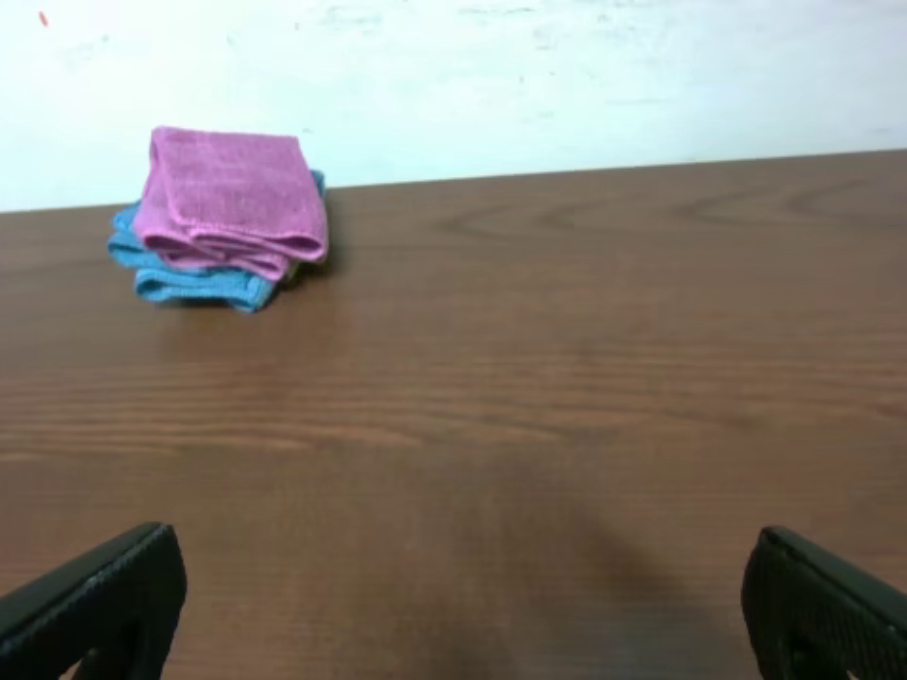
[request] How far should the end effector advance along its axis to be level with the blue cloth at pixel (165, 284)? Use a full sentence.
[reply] The along-axis distance from the fingertips to the blue cloth works out to 13.3 in.
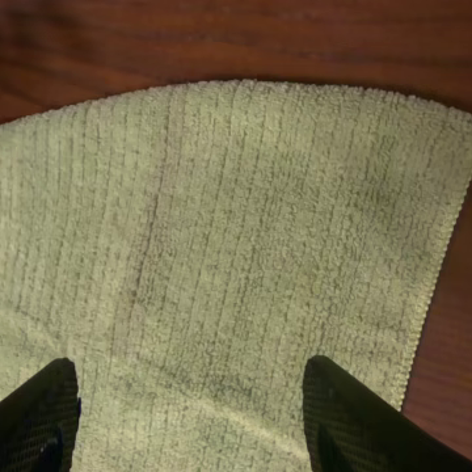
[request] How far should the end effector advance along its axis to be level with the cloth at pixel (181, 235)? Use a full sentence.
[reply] The along-axis distance from the fingertips to the cloth works out to 4.7 in.
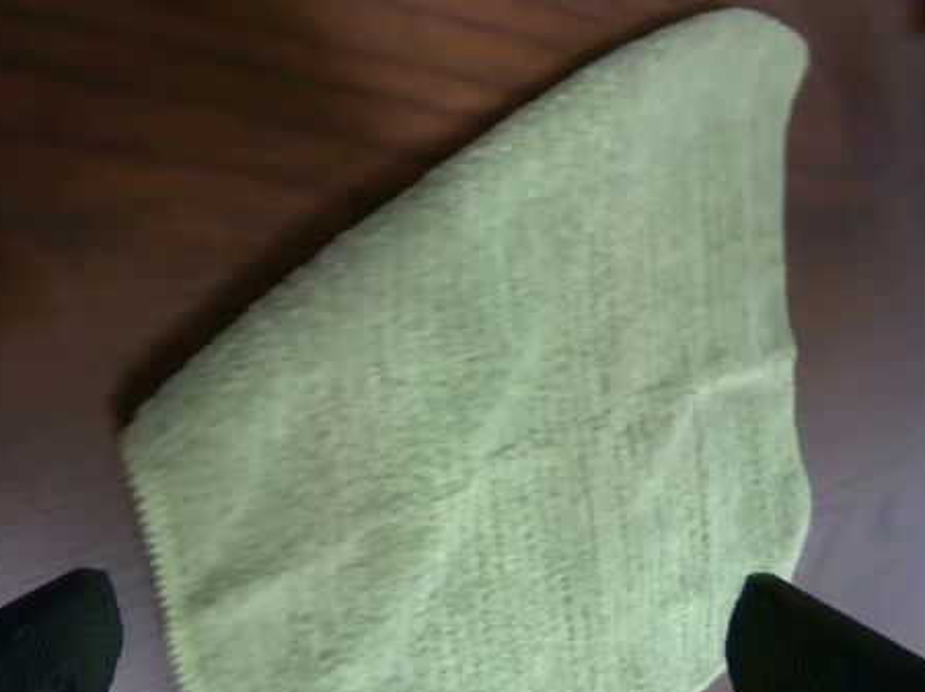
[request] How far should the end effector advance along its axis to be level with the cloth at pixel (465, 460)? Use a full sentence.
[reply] The along-axis distance from the fingertips to the cloth works out to 4.3 in.
